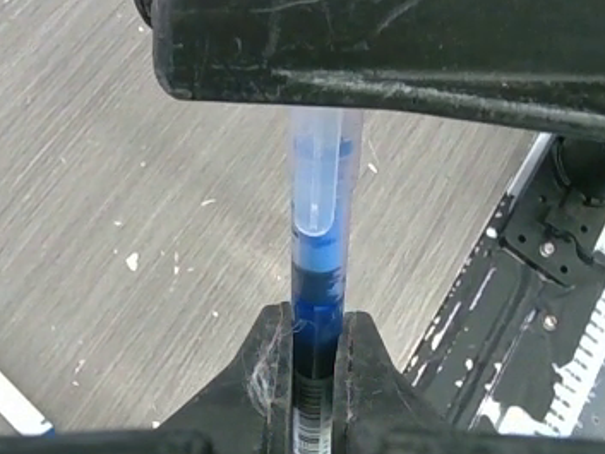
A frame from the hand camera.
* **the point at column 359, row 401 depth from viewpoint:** 9.1 cm
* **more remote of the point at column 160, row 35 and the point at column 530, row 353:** the point at column 530, row 353
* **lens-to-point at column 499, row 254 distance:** 50.3 cm
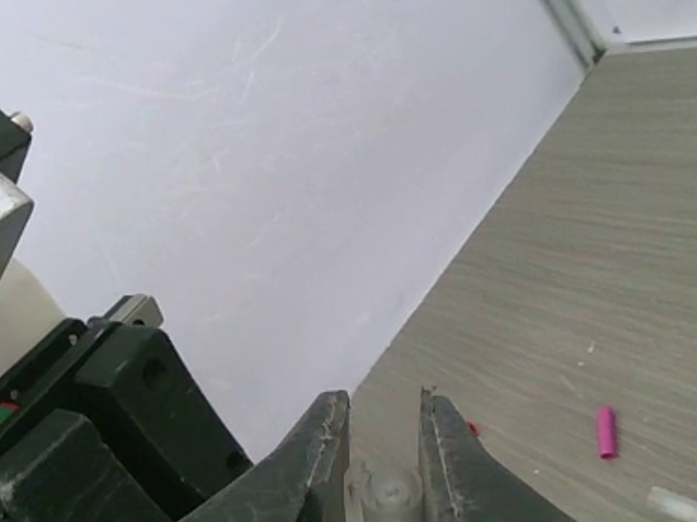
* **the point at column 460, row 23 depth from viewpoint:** 85.4 cm
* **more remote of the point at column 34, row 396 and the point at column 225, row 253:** the point at column 225, row 253
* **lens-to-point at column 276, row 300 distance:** 79.4 cm
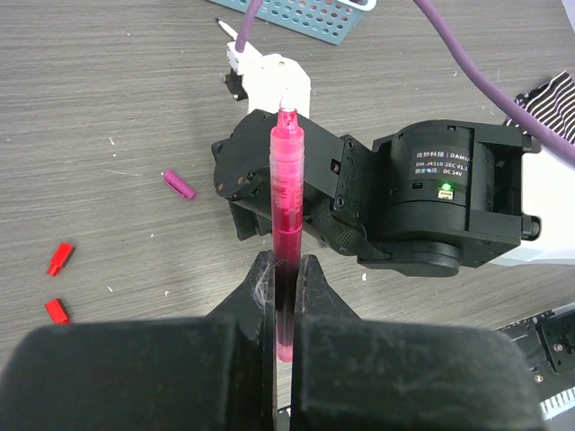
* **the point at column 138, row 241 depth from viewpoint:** 38.4 cm
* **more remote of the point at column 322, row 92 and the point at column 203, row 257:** the point at column 322, row 92
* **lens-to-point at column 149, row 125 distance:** 41.5 cm
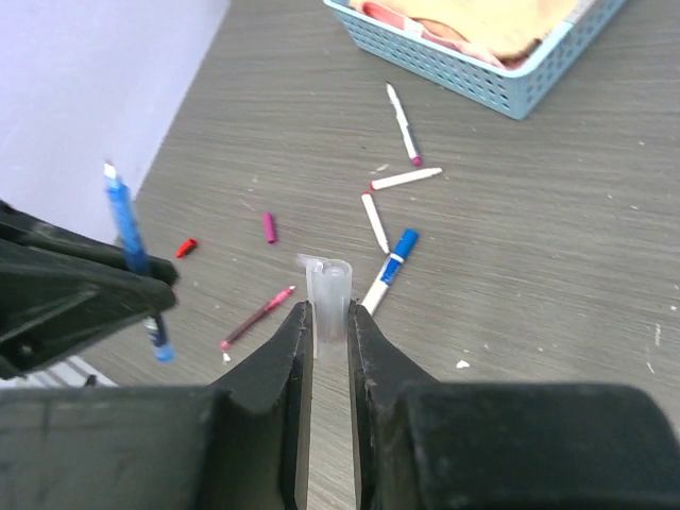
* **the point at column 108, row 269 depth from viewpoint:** 19.8 cm
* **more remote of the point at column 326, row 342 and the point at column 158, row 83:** the point at column 158, row 83
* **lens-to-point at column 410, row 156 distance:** 47.0 cm
